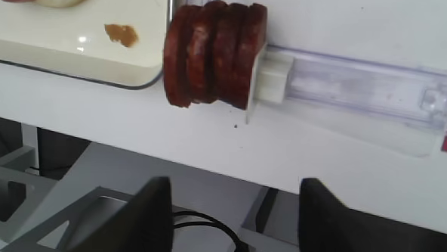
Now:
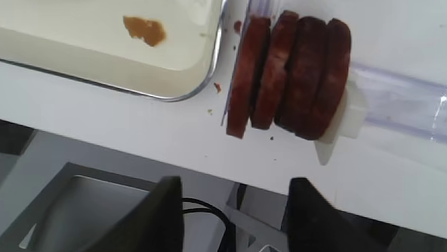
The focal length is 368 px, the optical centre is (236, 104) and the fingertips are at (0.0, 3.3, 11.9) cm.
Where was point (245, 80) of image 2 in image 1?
[172, 51]
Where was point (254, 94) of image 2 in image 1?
[181, 64]
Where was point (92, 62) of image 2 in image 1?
[80, 63]
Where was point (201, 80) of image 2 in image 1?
[160, 68]
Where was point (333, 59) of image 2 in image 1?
[245, 30]
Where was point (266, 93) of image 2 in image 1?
[191, 61]
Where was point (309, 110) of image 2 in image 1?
[231, 75]
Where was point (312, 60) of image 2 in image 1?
[229, 32]
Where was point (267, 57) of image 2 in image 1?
[193, 33]
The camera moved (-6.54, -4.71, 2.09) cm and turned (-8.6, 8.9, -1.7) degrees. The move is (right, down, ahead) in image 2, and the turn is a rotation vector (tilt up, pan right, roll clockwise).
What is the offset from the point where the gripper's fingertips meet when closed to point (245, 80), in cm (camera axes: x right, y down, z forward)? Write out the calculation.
Same point in image 1: (172, 51)
Lens distortion: small
Without the rotation = (172, 51) rotated by (8.6, -8.9, 1.7) degrees = (110, -14)
Parallax in x = 110 - 245 = -135 px
Pixels from centre = 110 - 236 = -126 px
Depth = (focal length · move right - pixels from centre · move ahead) / parallax = (368 · (-6.54) - (-126) · 2.09) / (-135) = (-2406.72 - (-263.34)) / (-135) = -2143.38 / (-135) = 15.9 cm
Right of the camera = (x - centre x) · depth / focal length = (245 - 236) · 15.9 / 368 = 0.4 cm
Down from the camera = (y - centre y) · depth / focal length = (80 - 104) · 15.9 / 368 = -1.0 cm
From the fingertips = (right, down, depth) - fingertips = (0.4, -1.0, 15.9) - (0.0, 3.3, 11.9) = (0.4, -4.3, 4.0) cm
Would closing now pinch that exact spot? no
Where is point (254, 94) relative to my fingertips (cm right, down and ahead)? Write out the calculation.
Same point in image 1: (181, 64)
Lens distortion: small
Without the rotation = (181, 64) rotated by (8.6, -8.9, 1.7) degrees = (120, 1)
Parallax in x = 120 - 254 = -134 px
Pixels from centre = 120 - 236 = -116 px
Depth = (focal length · move right - pixels from centre · move ahead) / parallax = (368 · (-6.54) - (-116) · 2.09) / (-134) = (-2406.72 - (-242.44)) / (-134) = -2164.28 / (-134) = 16.2 cm
Right of the camera = (x - centre x) · depth / focal length = (254 - 236) · 16.2 / 368 = 0.8 cm
Down from the camera = (y - centre y) · depth / focal length = (94 - 104) · 16.2 / 368 = -0.4 cm
From the fingertips = (right, down, depth) - fingertips = (0.8, -0.4, 16.2) - (0.0, 3.3, 11.9) = (0.8, -3.7, 4.3) cm
Would closing now pinch that exact spot? no
